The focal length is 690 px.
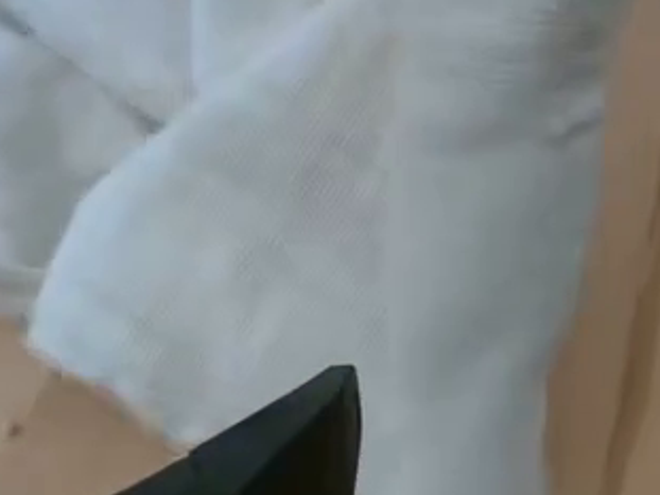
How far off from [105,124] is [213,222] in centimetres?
8.3

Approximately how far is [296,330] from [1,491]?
0.366ft

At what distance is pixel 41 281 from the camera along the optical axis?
0.256m

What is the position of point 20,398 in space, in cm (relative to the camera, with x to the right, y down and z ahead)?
(-9.9, 5.0, 24.6)

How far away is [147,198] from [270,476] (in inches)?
5.80

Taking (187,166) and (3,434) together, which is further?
(3,434)

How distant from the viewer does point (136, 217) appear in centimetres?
21.0

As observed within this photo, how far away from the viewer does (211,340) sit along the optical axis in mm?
203

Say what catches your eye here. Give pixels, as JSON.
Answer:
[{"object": "towel", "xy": [340, 234]}]

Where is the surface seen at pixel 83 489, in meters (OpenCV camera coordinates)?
(-0.075, 0.076, 0.230)

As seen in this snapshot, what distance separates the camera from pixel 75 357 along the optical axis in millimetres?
212

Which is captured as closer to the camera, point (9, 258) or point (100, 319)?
point (100, 319)

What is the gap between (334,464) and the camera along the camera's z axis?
0.092 meters

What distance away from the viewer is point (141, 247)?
209 millimetres

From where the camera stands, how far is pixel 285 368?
197mm

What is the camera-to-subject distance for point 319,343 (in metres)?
0.194

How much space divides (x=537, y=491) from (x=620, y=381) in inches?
2.16
